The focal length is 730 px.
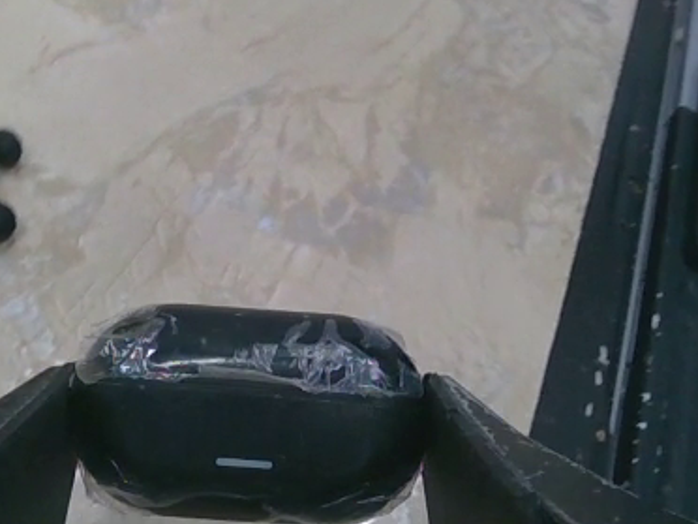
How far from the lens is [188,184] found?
0.916ft

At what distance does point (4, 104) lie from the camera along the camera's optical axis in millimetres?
269

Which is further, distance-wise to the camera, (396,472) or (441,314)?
(441,314)

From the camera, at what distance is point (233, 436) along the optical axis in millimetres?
125

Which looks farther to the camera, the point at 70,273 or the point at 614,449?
the point at 614,449

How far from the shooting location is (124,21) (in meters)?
0.32

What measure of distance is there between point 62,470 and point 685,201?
346 millimetres

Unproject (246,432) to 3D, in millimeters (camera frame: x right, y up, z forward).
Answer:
(-18, -30, 126)

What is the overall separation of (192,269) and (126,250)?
0.02m

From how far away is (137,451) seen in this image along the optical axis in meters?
0.12

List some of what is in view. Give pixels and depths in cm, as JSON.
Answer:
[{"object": "black charging case", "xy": [244, 416], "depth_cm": 12.6}]

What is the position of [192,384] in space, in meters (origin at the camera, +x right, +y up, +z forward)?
(-0.027, -0.021, 0.126)

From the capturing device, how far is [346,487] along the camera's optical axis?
129mm

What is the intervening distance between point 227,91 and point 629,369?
8.13 inches

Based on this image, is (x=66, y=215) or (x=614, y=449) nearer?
(x=66, y=215)

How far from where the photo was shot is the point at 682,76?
47.3 cm

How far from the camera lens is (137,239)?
257mm

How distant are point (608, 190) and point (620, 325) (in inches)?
3.34
